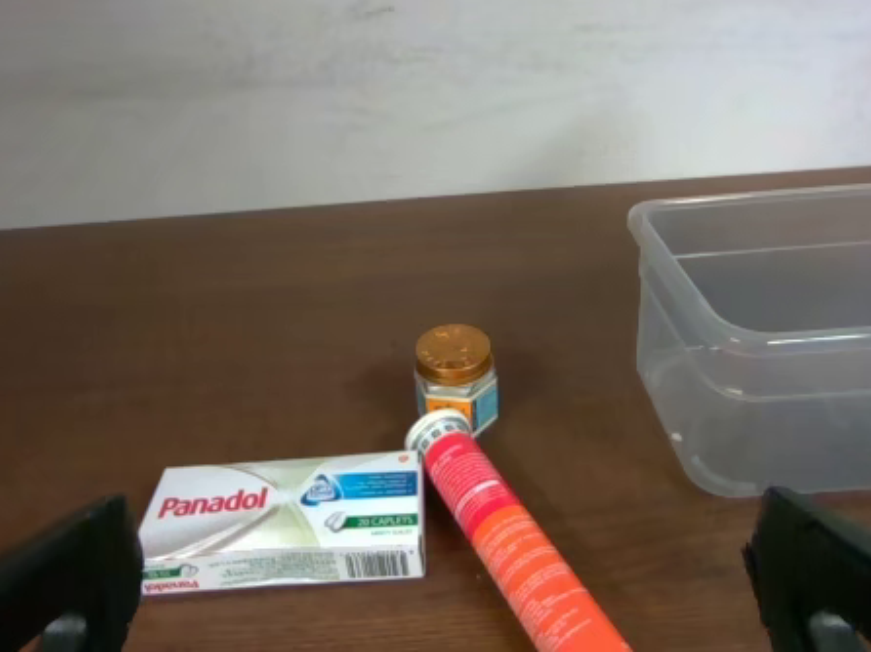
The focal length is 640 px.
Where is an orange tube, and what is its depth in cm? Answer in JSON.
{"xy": [580, 621], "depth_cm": 22.0}
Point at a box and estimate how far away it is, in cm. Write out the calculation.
Location: (299, 522)
Edges: (278, 462), (286, 582)
Size in the image = sqrt((286 - 278)**2 + (582 - 462)**2) = 120 px
True size ~ 5.3 cm
Depth = focal length * true size / size in the image = 640 * 5.3 / 120 = 28.3 cm
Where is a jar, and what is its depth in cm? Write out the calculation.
Location: (456, 371)
Edges: (416, 378), (495, 378)
Size in the image = 495 - 416 = 79 px
True size ~ 4.0 cm
Depth = focal length * true size / size in the image = 640 * 4.0 / 79 = 32.4 cm
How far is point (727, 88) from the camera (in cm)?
58.3
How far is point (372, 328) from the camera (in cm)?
43.5
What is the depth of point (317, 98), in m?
0.57
